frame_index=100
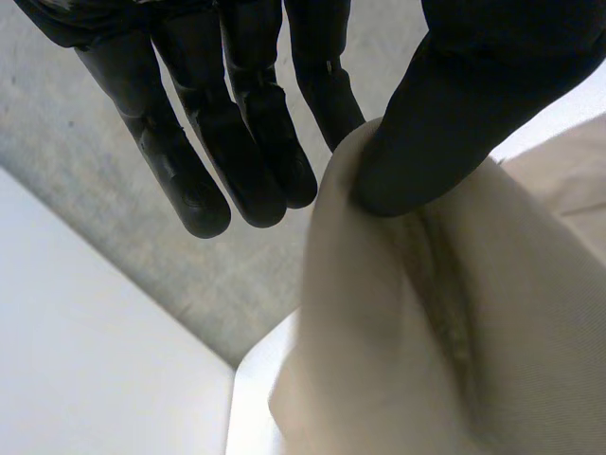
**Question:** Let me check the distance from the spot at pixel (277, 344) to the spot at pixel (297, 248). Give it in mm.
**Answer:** 166 mm

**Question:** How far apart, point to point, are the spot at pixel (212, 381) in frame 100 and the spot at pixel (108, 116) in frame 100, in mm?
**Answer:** 452 mm

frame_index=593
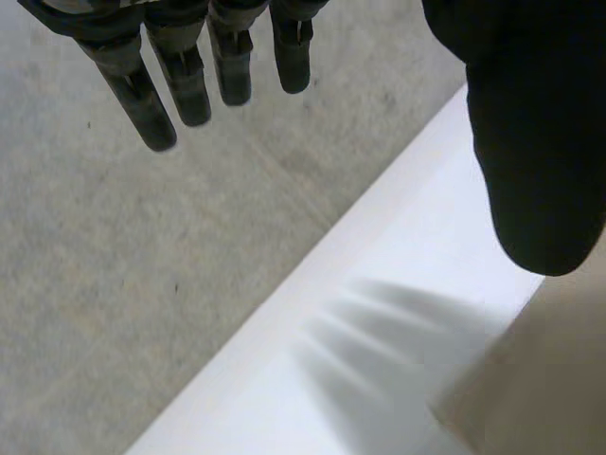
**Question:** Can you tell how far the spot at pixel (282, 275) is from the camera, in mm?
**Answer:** 529 mm

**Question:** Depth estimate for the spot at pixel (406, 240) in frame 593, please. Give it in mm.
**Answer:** 383 mm

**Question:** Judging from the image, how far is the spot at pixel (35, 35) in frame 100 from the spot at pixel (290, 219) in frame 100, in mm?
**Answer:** 461 mm

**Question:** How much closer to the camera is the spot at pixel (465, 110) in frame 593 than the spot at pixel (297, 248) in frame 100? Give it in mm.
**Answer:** 110 mm

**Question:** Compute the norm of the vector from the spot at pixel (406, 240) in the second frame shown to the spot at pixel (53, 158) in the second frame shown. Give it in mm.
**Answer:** 425 mm

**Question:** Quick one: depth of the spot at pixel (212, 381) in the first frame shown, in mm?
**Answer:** 609 mm

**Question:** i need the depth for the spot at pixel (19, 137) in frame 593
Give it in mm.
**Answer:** 436 mm

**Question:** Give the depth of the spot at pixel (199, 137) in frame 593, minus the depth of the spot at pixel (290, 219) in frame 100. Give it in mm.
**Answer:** -139 mm

